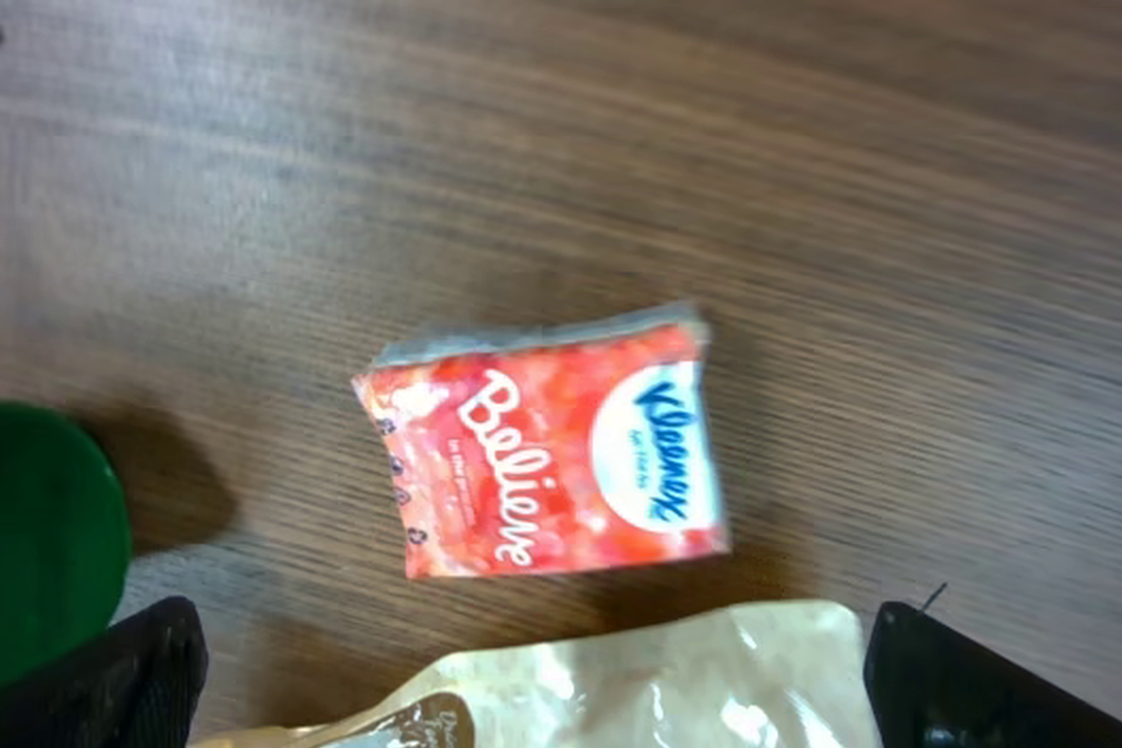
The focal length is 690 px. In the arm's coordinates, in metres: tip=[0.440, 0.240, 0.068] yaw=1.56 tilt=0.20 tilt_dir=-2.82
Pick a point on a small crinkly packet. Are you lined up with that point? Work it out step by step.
Small crinkly packet: at (538, 421)
Where the gripper would land: (550, 502)
Gap right in the picture ≈ -0.003 m
Gap up in the picture ≈ 0.017 m
Picture right, in the arm's axes = (cos(yaw), sin(yaw)) = (cos(1.56), sin(1.56)) = (0.011, 1.000)
Picture up, in the arm's axes = (-sin(yaw), cos(yaw)) = (-1.000, 0.011)
Move = gap right × picture right + gap up × picture up = -0.003 × (0.011, 1.000) + 0.017 × (-1.000, 0.011) = (-0.017, -0.003) m
Target = tip + move = (0.440, 0.240) + (-0.017, -0.003) = (0.423, 0.237) m
Distance to move = √((-0.017)² + (-0.003)²) = 0.017 m
Lined up (within 0.02 m)? 0.017 < 0.02, so yes
